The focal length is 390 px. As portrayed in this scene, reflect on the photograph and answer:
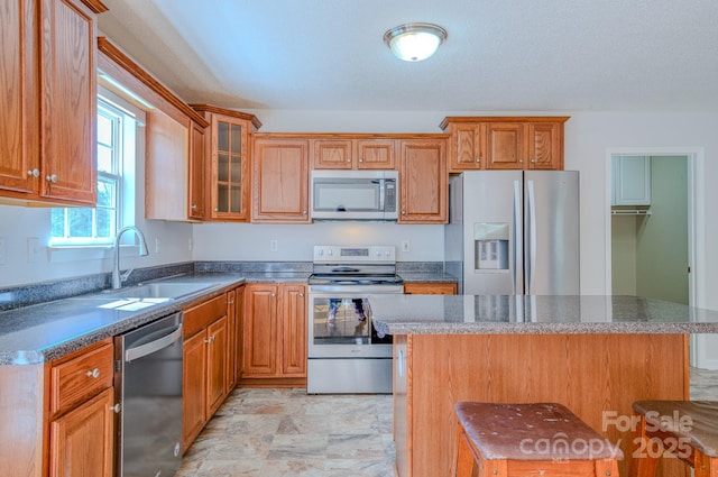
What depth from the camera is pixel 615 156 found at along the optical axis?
3967mm

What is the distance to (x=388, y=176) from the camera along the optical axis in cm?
334

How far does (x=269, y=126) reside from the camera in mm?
3660

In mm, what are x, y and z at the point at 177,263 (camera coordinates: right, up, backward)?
(-1527, -208, -3301)

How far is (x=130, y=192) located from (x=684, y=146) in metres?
4.78

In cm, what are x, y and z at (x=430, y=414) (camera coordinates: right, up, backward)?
(28, -69, -154)

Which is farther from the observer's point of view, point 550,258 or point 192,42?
point 550,258

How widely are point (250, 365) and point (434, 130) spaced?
264 centimetres

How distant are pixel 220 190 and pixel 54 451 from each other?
236 centimetres

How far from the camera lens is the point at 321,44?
2404 mm

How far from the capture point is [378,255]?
3.58 metres

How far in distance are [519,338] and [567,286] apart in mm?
1820

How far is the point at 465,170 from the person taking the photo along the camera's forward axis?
3.38 m

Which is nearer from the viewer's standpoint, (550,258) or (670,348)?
(670,348)

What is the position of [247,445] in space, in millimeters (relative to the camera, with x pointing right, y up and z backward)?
(-654, -1209, -2293)

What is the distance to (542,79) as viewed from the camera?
2.93m

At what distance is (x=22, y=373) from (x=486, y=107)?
358cm

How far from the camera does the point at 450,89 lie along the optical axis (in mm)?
3115

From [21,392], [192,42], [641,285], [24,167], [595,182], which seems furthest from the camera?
[641,285]

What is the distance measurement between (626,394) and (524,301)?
51 centimetres

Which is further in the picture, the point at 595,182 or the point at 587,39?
the point at 595,182

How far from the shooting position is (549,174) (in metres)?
3.10

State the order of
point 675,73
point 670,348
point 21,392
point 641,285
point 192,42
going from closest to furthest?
point 21,392 → point 670,348 → point 192,42 → point 675,73 → point 641,285
